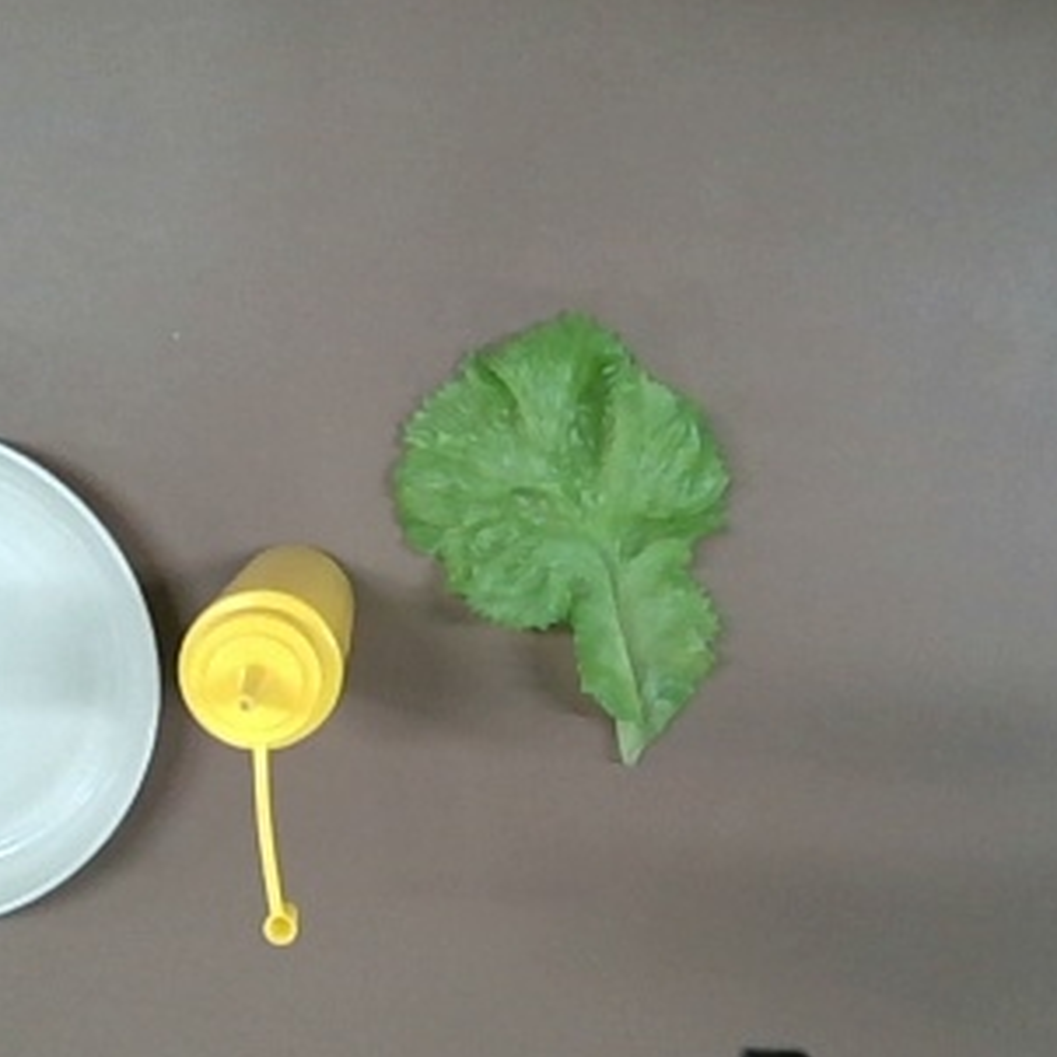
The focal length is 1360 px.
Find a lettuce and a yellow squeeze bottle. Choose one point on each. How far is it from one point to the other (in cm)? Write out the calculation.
Lettuce: pixel (561, 484), depth ≈ 51.2 cm
Yellow squeeze bottle: pixel (267, 649), depth ≈ 38.2 cm
Difference across the image ≈ 10.9 cm
Depth difference = 51.2 − 38.2 = 13.0 cm
Total distance = √(difference across the image² + depth difference²) = √(10.9² + 13.0²) = 17.0 cm
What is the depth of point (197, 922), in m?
0.55
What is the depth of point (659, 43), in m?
0.51
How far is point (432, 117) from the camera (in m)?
0.51
